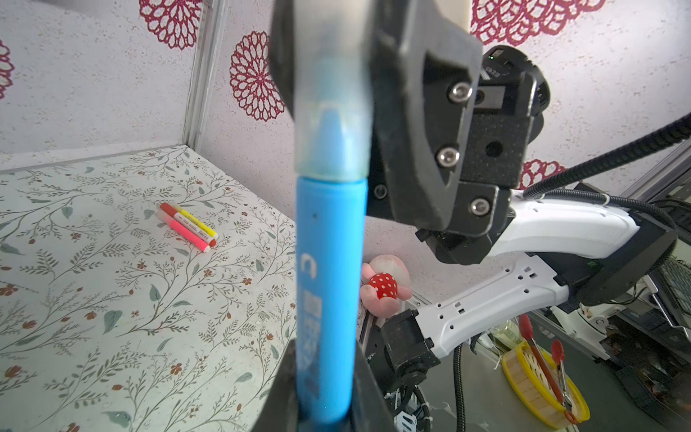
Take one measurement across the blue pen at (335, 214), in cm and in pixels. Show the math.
Real size ≈ 1.5 cm
Opposite edges: (297, 214), (364, 214)
Size in pixels = 364 − 297 = 67 px
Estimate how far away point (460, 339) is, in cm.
36.2
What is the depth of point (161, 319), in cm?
37.4
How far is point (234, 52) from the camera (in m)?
0.671
